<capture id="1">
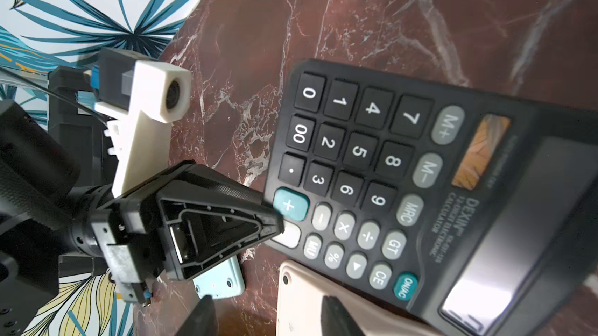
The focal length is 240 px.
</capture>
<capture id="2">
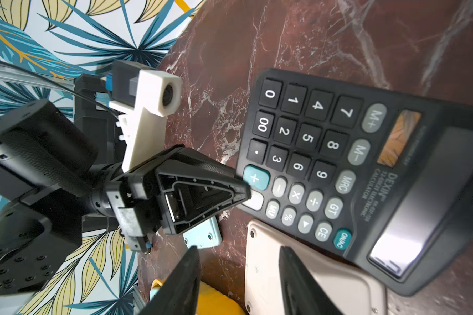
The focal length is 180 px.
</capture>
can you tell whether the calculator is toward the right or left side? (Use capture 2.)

Right

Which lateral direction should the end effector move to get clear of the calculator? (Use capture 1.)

Left

